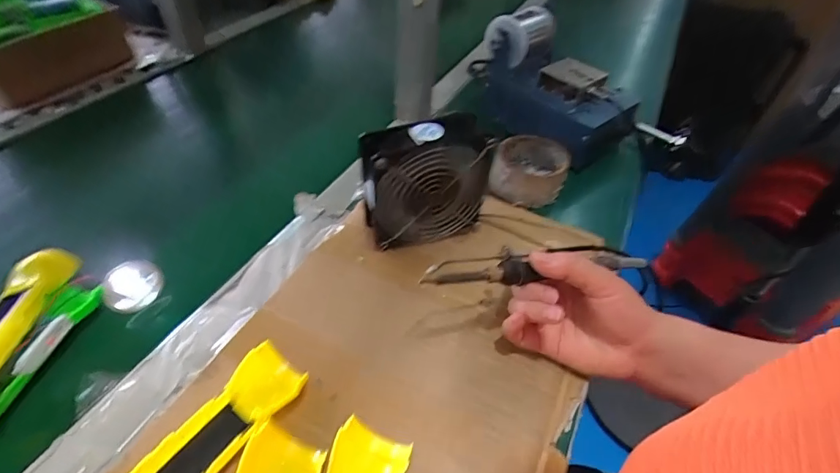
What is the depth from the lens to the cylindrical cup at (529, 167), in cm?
54.5
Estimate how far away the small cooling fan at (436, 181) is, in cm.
44.9
